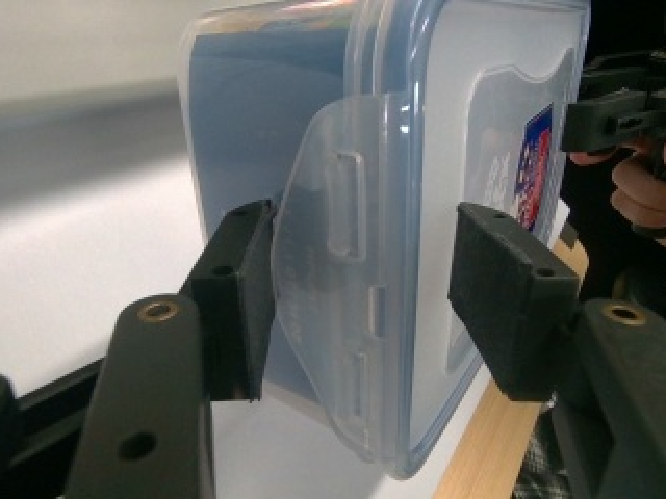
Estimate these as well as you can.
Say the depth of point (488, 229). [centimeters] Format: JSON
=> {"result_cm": 9.9}
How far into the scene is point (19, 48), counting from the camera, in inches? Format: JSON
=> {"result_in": 7.9}
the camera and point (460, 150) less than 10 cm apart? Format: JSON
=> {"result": false}
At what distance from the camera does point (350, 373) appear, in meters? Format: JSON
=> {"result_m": 0.135}
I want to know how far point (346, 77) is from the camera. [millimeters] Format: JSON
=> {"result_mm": 101}
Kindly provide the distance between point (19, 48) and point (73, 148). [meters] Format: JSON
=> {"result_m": 0.049}
